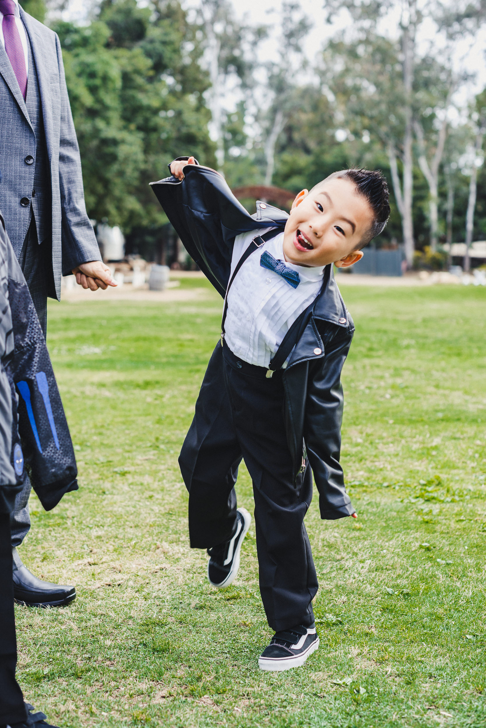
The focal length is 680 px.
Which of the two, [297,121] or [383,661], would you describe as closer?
[383,661]

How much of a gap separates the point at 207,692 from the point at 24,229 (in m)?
1.73

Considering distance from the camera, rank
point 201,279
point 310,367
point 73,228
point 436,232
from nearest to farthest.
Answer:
point 310,367
point 73,228
point 201,279
point 436,232

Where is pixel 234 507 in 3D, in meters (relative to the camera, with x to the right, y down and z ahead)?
(-0.03, 0.58, 2.71)

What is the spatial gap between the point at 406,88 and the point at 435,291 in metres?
16.7

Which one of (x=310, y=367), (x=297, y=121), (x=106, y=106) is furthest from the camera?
(x=297, y=121)

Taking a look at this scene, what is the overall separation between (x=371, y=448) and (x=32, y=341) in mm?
3532

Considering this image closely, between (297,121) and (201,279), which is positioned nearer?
(201,279)

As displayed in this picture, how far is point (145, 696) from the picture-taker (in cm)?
216

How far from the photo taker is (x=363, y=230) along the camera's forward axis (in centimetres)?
221

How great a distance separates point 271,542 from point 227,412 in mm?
487

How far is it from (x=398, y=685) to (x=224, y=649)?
2.03 ft

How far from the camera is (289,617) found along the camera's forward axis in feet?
7.79

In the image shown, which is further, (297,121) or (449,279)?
(297,121)

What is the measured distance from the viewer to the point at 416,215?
44250 mm

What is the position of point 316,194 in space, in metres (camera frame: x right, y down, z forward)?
(0.24, -0.55, 2.20)

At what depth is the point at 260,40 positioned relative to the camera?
38.7 meters

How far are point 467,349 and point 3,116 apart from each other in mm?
8641

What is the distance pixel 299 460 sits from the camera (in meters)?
2.30

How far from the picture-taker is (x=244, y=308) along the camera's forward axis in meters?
2.32

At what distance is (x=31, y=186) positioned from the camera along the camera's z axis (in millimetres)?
2477

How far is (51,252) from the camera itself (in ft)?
8.62

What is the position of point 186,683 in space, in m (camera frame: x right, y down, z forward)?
(-0.19, 1.05, 2.23)
